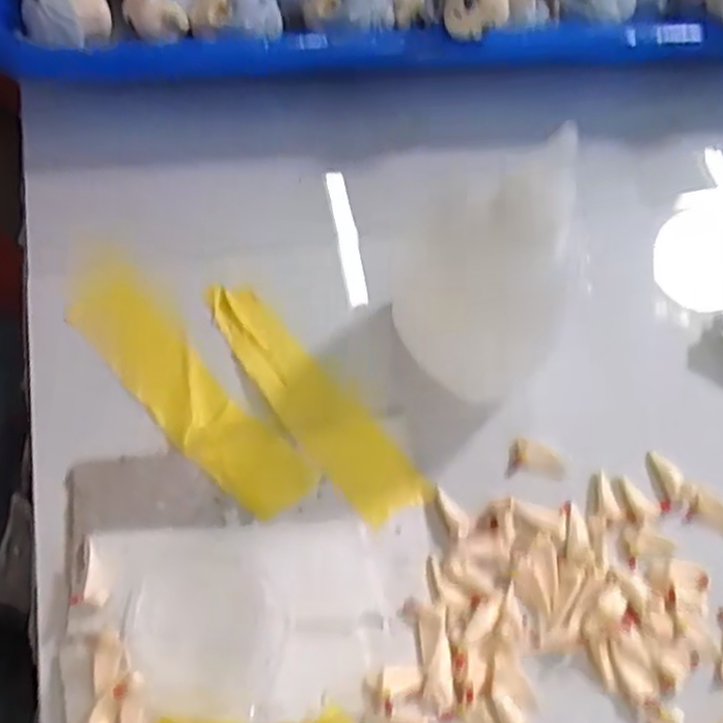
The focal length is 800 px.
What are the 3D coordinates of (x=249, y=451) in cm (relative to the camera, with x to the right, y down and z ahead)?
(-3.0, 2.4, 21.7)

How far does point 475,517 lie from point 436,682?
0.04 meters

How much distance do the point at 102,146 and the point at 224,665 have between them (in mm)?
159

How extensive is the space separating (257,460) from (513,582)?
7.4 cm

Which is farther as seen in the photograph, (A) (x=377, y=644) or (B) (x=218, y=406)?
(B) (x=218, y=406)

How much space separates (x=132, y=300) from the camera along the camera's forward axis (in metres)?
0.23

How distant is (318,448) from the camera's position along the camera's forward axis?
21.9 centimetres

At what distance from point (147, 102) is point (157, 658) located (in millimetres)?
165

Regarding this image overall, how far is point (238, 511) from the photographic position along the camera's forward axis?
209 mm

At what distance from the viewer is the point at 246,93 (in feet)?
0.85

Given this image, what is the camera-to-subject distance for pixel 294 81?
25.6cm

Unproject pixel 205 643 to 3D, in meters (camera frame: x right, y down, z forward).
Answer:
(-0.037, 0.067, 0.194)

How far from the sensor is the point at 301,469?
216 millimetres

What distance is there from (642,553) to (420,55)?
0.16 m

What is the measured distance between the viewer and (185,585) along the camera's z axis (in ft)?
0.65

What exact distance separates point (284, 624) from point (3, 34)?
0.18m

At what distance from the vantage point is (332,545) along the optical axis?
20.6 centimetres

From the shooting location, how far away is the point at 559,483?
22.3cm

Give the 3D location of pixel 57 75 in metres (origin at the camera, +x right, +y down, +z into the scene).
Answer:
(-0.091, -0.086, 0.237)
